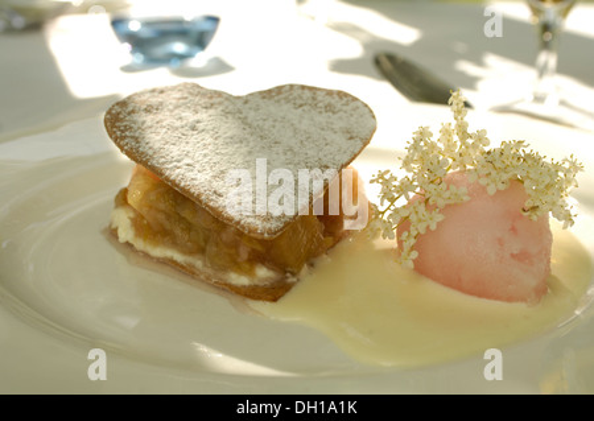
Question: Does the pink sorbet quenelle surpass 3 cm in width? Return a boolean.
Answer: True

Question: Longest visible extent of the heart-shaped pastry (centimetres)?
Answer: 8.4

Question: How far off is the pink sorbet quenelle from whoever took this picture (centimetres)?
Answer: 35.5

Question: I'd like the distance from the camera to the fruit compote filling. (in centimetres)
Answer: 37.2

